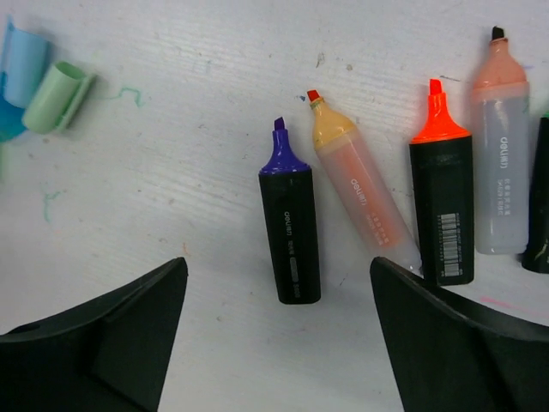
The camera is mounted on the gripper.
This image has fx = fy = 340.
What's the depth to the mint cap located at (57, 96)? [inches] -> roughly 6.9 in
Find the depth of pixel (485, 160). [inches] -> roughly 6.0 in
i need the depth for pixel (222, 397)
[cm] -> roughly 21.6 cm
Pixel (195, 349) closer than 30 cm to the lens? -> yes
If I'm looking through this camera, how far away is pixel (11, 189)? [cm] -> roughly 21.5 cm
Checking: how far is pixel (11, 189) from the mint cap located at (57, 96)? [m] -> roughly 0.082 m
